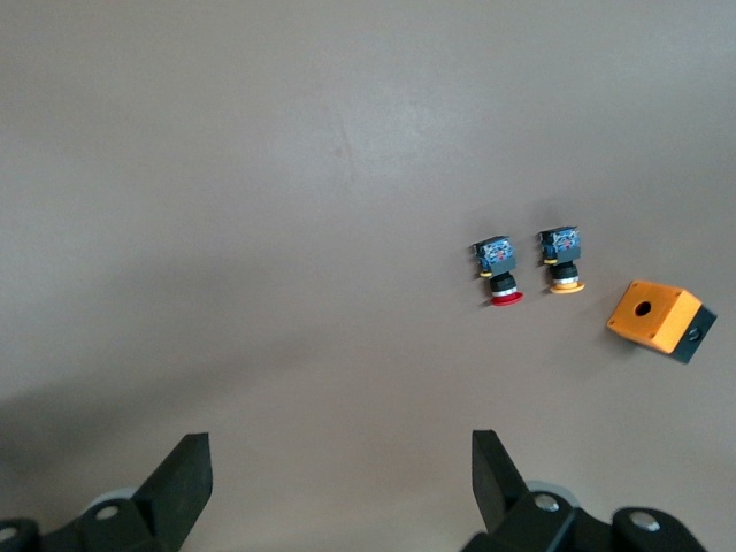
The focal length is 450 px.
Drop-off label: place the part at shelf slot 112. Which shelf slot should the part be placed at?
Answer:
Slot 112
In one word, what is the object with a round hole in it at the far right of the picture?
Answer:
Box
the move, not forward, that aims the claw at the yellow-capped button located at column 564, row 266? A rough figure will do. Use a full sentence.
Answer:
Pointing the fingers straight at the yellow-capped button located at column 564, row 266 calls for a shift of 10in right and 1in up.
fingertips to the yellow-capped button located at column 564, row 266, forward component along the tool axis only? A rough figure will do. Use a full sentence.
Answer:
The axial distance from the jaws to the yellow-capped button located at column 564, row 266 is 15in.
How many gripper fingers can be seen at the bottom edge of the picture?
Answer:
There are two gripper fingers.
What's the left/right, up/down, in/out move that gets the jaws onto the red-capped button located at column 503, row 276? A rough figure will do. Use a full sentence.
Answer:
Relative to the jaws and in their own frame, the red-capped button located at column 503, row 276 is 7in right, 1in up and 14in forward.
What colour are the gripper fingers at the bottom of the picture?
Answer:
Black
